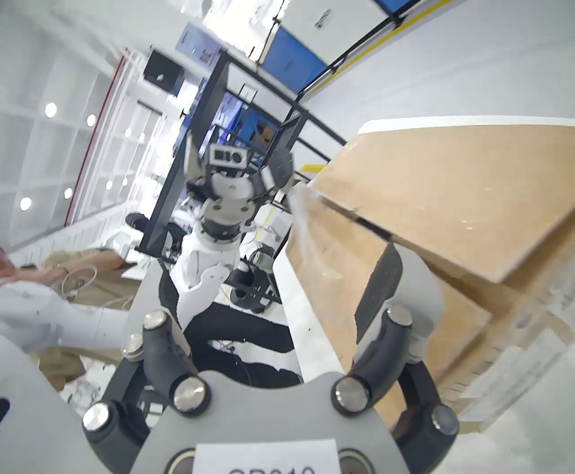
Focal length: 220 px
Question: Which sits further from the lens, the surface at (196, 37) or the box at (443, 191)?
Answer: The surface at (196, 37).

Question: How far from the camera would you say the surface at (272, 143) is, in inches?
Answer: About 41.2 inches.

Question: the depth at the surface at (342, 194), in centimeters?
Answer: About 28.2 centimeters.

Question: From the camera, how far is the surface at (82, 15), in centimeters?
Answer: About 275.7 centimeters.

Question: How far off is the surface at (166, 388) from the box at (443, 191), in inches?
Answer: About 8.1 inches.

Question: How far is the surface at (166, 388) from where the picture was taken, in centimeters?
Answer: About 5.9 centimeters.

